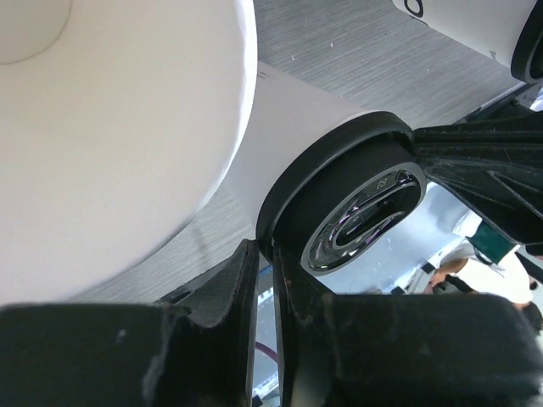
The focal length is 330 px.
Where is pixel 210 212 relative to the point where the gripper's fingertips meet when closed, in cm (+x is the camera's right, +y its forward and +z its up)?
(-4.8, 12.7, 1.2)

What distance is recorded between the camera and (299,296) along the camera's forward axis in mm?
84

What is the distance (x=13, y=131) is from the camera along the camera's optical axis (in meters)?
0.103

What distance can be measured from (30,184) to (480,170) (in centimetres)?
16.3

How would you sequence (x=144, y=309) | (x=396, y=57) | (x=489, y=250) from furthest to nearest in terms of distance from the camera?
(x=489, y=250), (x=396, y=57), (x=144, y=309)

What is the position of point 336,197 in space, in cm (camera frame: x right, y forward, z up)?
(2.3, 12.2, 0.3)

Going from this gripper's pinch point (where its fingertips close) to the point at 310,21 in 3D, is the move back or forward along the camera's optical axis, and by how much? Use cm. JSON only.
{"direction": "forward", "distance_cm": 6.7}

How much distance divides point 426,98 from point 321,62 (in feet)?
0.578

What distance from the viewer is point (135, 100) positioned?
95 mm

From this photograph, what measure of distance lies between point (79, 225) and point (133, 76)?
0.147 feet

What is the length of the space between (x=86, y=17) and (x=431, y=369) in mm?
143

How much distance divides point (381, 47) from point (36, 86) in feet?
0.808

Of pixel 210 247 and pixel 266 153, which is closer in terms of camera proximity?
pixel 266 153

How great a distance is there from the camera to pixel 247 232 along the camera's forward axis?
12.75 inches

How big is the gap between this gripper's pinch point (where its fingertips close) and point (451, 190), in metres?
0.096

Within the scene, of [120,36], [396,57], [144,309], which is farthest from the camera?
[396,57]

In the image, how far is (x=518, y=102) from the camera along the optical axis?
498mm

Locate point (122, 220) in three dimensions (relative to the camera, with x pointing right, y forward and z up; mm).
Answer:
(-37, 82, -4)

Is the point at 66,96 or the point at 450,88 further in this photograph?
the point at 450,88

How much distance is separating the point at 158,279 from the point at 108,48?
0.223m

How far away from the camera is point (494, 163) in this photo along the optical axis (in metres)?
0.135

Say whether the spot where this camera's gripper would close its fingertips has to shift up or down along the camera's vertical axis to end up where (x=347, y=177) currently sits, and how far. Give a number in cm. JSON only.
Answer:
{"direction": "up", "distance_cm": 2.8}

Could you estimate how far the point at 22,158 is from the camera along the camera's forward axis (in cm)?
9.5

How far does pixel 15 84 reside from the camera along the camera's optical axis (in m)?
0.120

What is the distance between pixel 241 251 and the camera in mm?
125

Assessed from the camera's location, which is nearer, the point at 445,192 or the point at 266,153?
the point at 266,153

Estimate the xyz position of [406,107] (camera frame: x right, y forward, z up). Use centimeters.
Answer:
(14.2, 34.9, 10.3)
